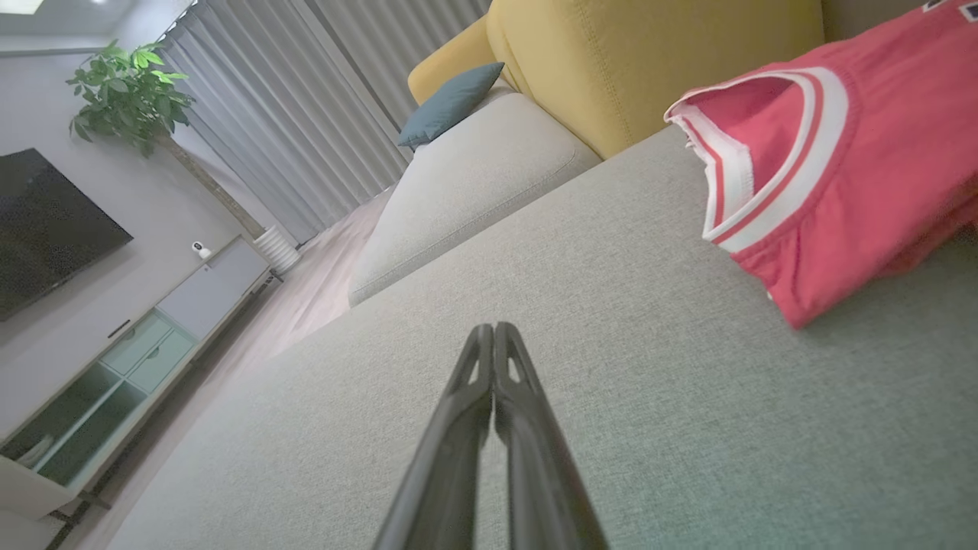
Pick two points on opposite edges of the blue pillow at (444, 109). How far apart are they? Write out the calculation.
Actual size ~ 55.1 cm
Edge pixels: (406, 145), (495, 62)
Size in pixels = sqrt((495 - 406)**2 + (145 - 62)**2) = 122 px
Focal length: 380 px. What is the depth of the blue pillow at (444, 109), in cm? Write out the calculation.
Depth = focal length * actual size / size in pixels = 380 * 55.1 / 122 = 171.6 cm
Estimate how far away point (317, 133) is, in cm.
354.6
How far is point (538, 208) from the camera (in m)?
0.433
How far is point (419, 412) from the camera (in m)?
0.270
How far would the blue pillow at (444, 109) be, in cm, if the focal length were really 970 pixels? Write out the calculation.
Depth = focal length * actual size / size in pixels = 970 * 55.1 / 122 = 438.1 cm
